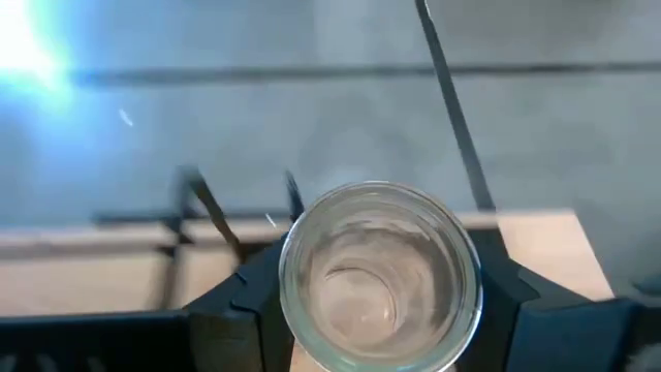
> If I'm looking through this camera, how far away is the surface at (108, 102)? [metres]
Around 1.67 m.
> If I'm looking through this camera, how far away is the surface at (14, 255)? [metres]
Around 0.35 m.
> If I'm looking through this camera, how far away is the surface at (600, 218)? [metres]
Around 1.35 m.
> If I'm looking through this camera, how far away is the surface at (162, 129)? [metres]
Around 1.58 m.
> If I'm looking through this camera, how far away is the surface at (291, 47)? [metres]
Around 1.91 m.
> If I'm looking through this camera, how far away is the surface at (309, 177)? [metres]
Around 1.45 m.
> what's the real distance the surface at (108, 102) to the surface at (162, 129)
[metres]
Around 0.37 m.
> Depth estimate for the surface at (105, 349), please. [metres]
Around 0.04 m.
